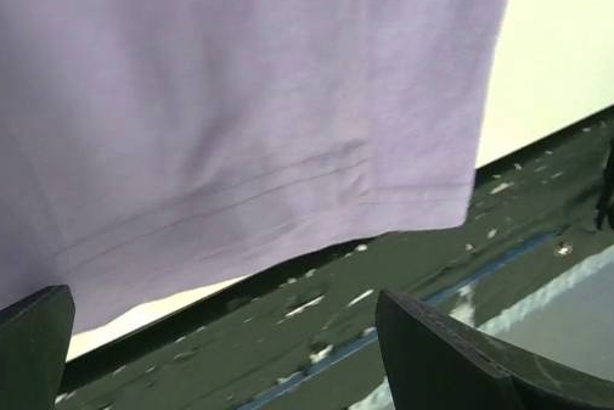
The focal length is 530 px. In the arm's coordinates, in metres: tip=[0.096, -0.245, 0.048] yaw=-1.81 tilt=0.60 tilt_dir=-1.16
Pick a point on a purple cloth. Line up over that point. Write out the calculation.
Purple cloth: at (151, 116)
Going straight down, the gripper lands at: (172, 245)
Error right in the image: about -0.002 m
Error up in the image: about 0.044 m
Image right, in the arm's axes = (cos(yaw), sin(yaw)) = (cos(-1.81), sin(-1.81)) = (-0.237, -0.972)
Image up, in the arm's axes = (-sin(yaw), cos(yaw)) = (0.972, -0.237)
Move = error right * image right + error up * image up = -0.002 * (-0.237, -0.972) + 0.044 * (0.972, -0.237) = (0.043, -0.008) m
New position = tip + move = (0.096, -0.245) + (0.043, -0.008) = (0.139, -0.253) m
Distance to move = sqrt(0.043^2 + (-0.008)^2) = 0.044 m
Already lined up (within 0.02 m)? 0.044 >= 0.02, so no
